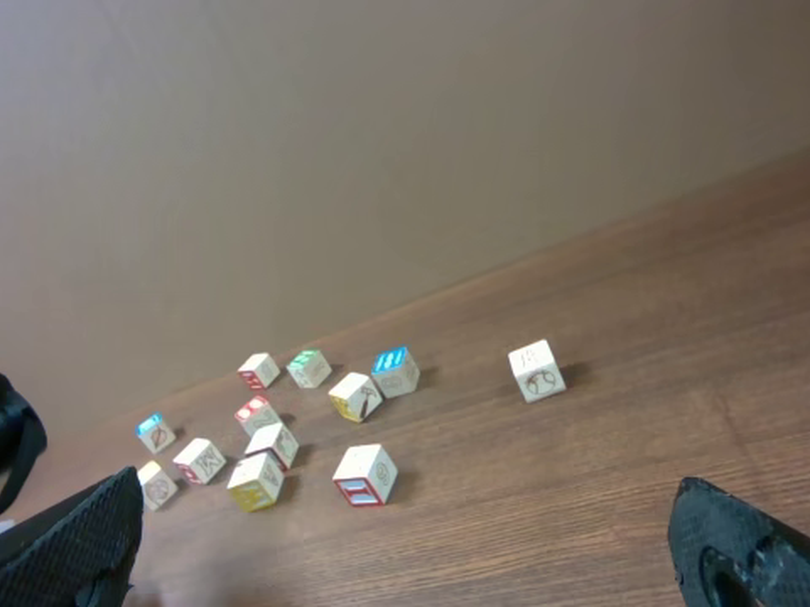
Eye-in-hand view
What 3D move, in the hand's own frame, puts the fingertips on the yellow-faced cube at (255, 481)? left by 5 in, then down by 9 in, then forward by 10 in
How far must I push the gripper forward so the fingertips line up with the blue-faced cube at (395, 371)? 13 in
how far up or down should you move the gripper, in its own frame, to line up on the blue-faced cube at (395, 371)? down by 7 in
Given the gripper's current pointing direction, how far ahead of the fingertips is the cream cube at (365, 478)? 8 in
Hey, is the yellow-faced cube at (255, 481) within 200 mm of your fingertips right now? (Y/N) N
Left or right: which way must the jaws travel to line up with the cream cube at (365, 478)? left
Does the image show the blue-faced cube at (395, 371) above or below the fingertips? above
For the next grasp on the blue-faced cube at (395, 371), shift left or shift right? left
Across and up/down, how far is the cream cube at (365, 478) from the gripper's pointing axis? left by 1 in, then down by 7 in
